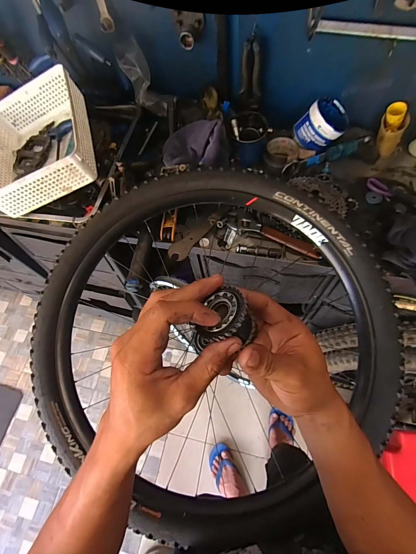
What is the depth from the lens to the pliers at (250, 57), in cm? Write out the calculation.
Edge pixels: (255, 23), (254, 99)
Real size parallel to the image plane: about 17.8 cm
Size in the image = sqrt((255 - 254)^2 + (99 - 23)^2) = 76 px
Focal length: about 290 px
Depth = focal length * real size / size in the image = 290 * 17.8 / 76 = 67.9 cm
